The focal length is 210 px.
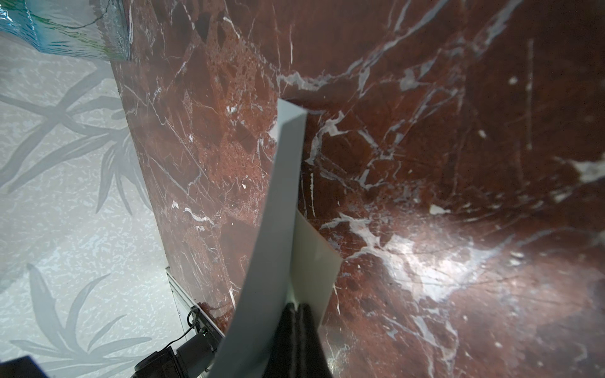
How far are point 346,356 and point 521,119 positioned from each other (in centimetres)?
19.0

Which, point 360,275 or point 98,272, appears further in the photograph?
point 98,272

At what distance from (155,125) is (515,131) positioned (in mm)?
455

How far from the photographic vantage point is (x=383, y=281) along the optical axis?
13.7 cm

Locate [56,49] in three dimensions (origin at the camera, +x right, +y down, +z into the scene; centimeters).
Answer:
(-37.1, -20.4, 33.0)

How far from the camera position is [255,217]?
8.81 inches

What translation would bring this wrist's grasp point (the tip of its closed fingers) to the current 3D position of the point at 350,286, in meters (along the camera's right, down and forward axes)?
(0.040, 0.016, 0.063)

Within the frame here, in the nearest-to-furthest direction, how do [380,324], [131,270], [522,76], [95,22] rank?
[522,76], [380,324], [95,22], [131,270]

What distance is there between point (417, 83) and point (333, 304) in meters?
0.156

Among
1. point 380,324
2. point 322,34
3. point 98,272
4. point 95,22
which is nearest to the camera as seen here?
point 322,34

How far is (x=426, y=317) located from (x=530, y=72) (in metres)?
0.119

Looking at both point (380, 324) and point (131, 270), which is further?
point (131, 270)

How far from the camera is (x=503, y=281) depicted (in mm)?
95

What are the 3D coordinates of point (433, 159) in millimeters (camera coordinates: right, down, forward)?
(66, -14, 102)

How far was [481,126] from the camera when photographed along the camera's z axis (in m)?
0.087

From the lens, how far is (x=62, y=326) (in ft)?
1.698

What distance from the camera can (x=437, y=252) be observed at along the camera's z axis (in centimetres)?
11.1

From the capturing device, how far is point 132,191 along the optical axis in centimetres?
59.0

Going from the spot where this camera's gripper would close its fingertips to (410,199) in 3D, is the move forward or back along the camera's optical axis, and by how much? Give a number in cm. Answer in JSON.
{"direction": "forward", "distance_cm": 1.8}

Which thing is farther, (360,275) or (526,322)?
(360,275)

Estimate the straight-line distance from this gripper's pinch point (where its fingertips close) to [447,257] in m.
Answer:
0.080

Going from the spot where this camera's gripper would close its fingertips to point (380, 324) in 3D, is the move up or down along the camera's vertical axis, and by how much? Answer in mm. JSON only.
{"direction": "down", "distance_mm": 37}

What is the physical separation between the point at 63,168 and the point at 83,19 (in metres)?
0.337

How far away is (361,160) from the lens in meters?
0.127

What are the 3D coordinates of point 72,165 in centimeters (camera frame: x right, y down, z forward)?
(-53.1, -5.5, 50.6)

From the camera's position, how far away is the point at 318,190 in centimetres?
15.6

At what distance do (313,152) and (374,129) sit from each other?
45mm
